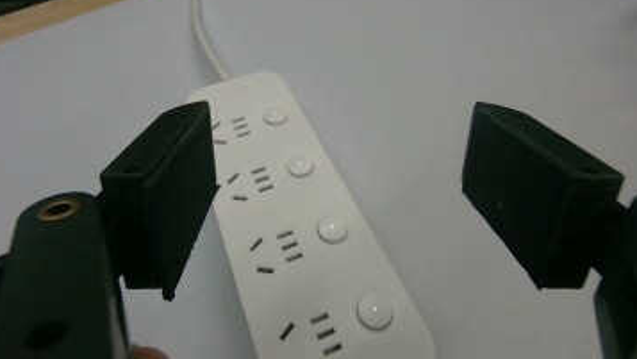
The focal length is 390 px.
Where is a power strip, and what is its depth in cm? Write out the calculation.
Location: (309, 225)
Edges: (227, 249), (359, 211)
Size in pixels = √((359 − 227)² + (249 − 211)²) = 137 px
True size ≈ 6.6 cm
Depth = focal length × true size ÷ size in pixels = 390 × 6.6 ÷ 137 = 18.8 cm
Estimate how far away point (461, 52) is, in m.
0.331
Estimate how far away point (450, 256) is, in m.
0.210
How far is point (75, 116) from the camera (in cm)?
29.2
